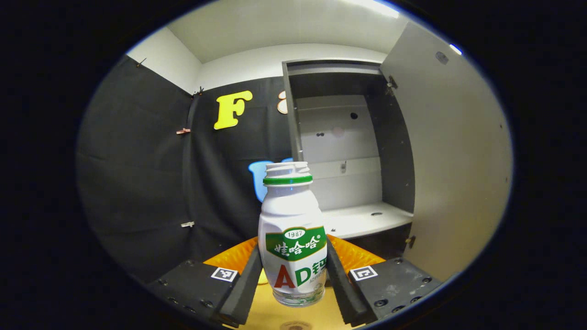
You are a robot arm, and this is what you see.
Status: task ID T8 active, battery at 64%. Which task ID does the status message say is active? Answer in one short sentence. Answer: The active task ID is T8.
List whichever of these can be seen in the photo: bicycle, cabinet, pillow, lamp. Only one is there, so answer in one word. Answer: Cabinet
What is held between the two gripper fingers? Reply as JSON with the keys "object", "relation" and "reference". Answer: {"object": "white bottle", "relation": "between", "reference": "gripper fingers"}
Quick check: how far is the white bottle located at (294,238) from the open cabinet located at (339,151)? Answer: Around 61.4 cm, point to point.
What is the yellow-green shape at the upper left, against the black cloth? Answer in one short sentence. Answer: It is a letter F.
